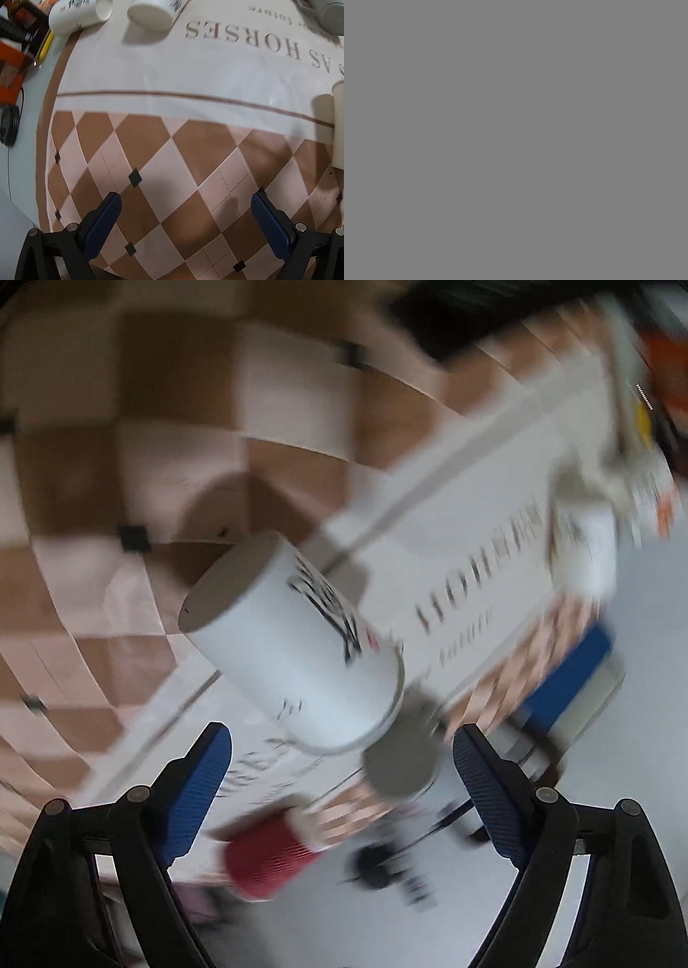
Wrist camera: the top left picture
Prompt: How far is point column 187, row 12 to point column 245, row 170? (in centimetres) Use a full sentence.
Response: The vector from point column 187, row 12 to point column 245, row 170 has a length of 19.4 cm.

Prompt: Is the camera more than 6.8 cm away from point column 201, row 60? Return a boolean.
Response: True

Prompt: What distance separates point column 266, row 187 from the camera? (in centimetres) Use a full sentence.
Response: Point column 266, row 187 sits 12.1 cm from the camera.

Prompt: What's the spatial distance between point column 266, row 187 and point column 223, row 116? (in centimetres) Use a full sentence.
Response: Point column 266, row 187 and point column 223, row 116 are 7.6 cm apart.

Prompt: Along the optical axis, what's the offset from point column 245, row 170 to point column 187, row 12? (in centimetres) Use a full sentence.
Response: The distance from the camera to point column 187, row 12 exceeds that to point column 245, row 170 by 2.6 cm.

